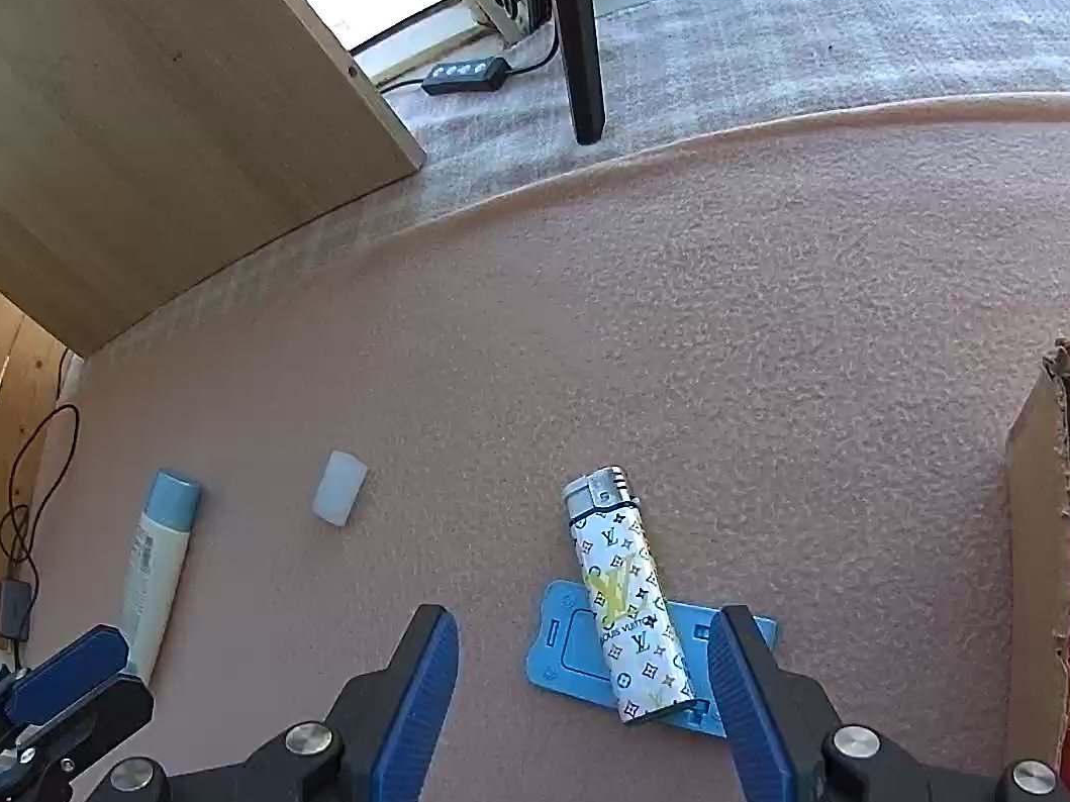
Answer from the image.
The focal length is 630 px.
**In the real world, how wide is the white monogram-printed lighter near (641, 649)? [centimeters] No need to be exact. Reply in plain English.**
Side to side, the width of the white monogram-printed lighter near (641, 649) is about 2 centimeters.

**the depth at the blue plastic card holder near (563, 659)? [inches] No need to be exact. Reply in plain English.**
Along the camera's viewing axis, the blue plastic card holder near (563, 659) is 8 inches out.

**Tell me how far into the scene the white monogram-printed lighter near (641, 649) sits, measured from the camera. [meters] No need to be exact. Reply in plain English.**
From the lens, the white monogram-printed lighter near (641, 649) is about 0.17 meters away.

